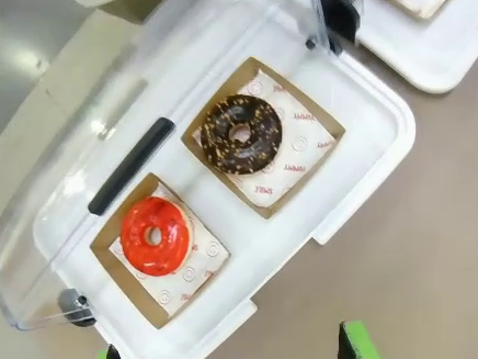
<question>To move the red-glazed donut farther from the middle of the picture, which way would it have to go, left or right?</question>
<answer>left</answer>
<question>Would the red-glazed donut be in the half of this photo touching the neighbouring image if the neighbour went on the right?</question>
<answer>no</answer>
